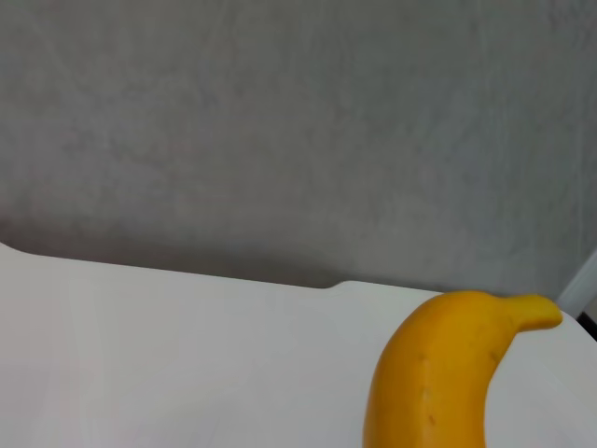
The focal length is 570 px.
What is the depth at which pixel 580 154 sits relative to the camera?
63.4 centimetres

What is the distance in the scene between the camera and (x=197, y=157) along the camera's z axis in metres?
0.516

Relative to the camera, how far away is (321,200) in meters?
0.581

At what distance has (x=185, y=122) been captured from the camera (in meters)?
0.494

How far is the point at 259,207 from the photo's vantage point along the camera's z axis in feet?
1.859

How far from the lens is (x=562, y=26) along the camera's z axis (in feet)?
1.747

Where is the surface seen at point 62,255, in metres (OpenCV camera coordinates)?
(-0.217, 0.027, 0.541)

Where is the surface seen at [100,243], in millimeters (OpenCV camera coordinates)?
(-183, 16, 544)

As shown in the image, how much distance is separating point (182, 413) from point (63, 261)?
7.20 inches

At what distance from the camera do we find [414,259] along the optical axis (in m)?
0.670

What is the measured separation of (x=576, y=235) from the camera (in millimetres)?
716

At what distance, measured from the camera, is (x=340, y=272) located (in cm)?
65.2

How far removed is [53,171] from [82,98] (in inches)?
2.85

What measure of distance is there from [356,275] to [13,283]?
0.363 meters

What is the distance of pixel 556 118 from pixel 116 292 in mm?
470

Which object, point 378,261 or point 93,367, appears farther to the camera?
point 378,261

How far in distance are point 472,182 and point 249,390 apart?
0.334m

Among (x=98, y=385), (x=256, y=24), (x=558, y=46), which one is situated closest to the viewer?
(x=98, y=385)

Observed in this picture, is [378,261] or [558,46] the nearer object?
[558,46]

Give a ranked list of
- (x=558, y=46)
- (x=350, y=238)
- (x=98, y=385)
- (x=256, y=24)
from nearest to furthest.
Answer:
(x=98, y=385), (x=256, y=24), (x=558, y=46), (x=350, y=238)

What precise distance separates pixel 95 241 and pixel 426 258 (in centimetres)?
37.1

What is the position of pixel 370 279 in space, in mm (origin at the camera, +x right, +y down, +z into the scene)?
(93, 63, 675)

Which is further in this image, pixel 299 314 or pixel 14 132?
pixel 299 314
